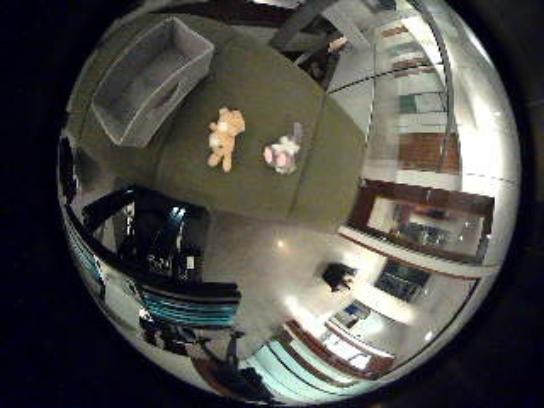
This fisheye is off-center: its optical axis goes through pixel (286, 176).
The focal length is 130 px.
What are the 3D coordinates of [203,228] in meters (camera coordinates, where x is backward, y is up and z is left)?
(-0.475, -0.246, 0.380)

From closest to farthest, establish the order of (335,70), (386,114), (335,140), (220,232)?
(335,140) → (220,232) → (386,114) → (335,70)

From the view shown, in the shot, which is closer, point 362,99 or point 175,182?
point 175,182

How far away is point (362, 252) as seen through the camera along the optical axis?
7.789ft

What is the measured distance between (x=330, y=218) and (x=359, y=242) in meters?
1.05

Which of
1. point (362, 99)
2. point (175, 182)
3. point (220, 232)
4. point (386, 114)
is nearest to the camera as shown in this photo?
point (175, 182)

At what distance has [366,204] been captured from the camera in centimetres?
164.4

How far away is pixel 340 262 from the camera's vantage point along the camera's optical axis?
1850 millimetres

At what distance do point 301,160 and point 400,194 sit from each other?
5.623 feet

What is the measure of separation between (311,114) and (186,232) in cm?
80.7

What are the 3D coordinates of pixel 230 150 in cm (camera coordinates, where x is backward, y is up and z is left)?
(-35.5, 7.0, 17.1)

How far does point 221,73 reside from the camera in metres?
0.35

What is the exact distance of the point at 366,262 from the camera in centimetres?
268.2

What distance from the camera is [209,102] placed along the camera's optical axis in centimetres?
35.2

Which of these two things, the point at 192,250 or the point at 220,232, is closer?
the point at 192,250

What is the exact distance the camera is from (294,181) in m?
0.58

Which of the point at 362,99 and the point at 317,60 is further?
the point at 317,60

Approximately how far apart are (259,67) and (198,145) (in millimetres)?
397

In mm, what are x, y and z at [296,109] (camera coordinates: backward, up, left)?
(-541, 293, -40)

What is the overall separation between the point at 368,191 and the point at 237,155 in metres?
1.92

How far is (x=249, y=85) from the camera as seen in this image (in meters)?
0.41

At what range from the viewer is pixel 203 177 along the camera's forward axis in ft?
1.23

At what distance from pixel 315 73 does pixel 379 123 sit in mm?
2968
